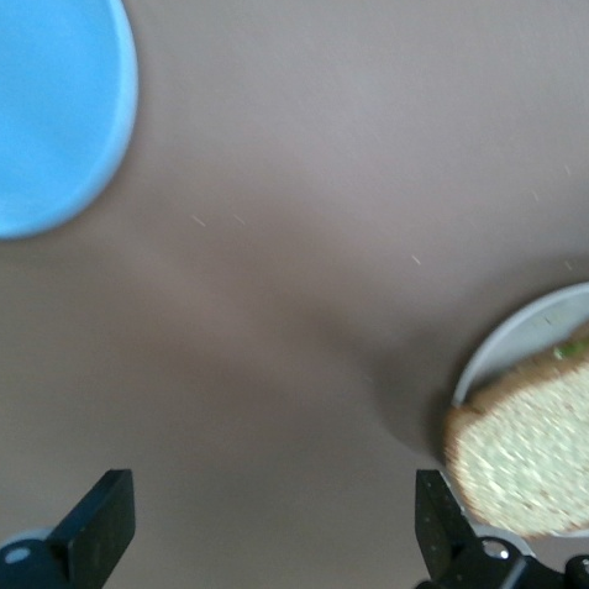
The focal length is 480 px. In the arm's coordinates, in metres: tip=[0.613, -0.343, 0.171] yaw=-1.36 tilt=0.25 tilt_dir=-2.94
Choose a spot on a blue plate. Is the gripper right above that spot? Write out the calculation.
Blue plate: pixel (24, 82)
Going straight down, the gripper lands at: (291, 302)
Offset right in the picture: about -0.155 m
Offset up in the picture: about 0.145 m
Picture right, in the arm's axes = (cos(yaw), sin(yaw)) = (cos(-1.36), sin(-1.36)) = (0.209, -0.978)
Picture up, in the arm's axes = (-sin(yaw), cos(yaw)) = (0.978, 0.209)
Move = offset right * picture right + offset up * picture up = -0.155 * (0.209, -0.978) + 0.145 * (0.978, 0.209) = (0.109, 0.182) m
Target = tip + move = (0.613, -0.343) + (0.109, 0.182) = (0.722, -0.161) m
Length of the move = sqrt(0.109^2 + 0.182^2) = 0.212 m
Lined up (within 0.02 m)? 0.212 >= 0.02, so no
